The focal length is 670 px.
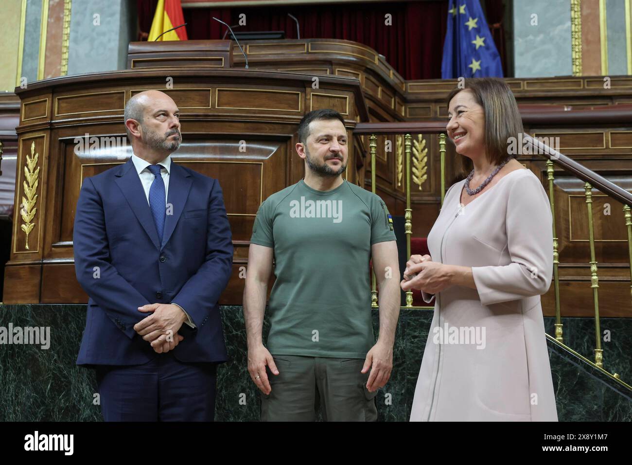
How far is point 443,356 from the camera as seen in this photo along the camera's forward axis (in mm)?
1740

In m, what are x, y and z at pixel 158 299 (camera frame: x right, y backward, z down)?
(-0.50, -2.13, 0.21)

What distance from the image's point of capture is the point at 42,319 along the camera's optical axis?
2924 mm

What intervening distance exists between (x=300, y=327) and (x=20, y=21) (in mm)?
7314

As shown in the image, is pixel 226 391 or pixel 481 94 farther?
pixel 226 391

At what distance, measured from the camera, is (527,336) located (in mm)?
1677

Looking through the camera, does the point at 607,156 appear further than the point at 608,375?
Yes

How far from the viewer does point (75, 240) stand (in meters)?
2.19

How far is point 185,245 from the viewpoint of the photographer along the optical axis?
220 cm

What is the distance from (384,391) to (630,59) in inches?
233

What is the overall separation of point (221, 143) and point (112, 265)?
1.23m

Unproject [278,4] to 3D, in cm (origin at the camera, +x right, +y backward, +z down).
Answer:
(-47, -834, -282)

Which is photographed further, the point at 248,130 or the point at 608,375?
the point at 248,130

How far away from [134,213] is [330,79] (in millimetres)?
1443

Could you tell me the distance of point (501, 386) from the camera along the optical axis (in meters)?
1.65

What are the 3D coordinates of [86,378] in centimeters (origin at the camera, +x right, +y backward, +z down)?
(-95, -277, 60)

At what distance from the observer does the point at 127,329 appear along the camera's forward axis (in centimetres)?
206

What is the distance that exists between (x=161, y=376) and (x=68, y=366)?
0.93m

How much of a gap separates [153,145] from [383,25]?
660 centimetres

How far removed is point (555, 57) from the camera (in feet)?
23.2
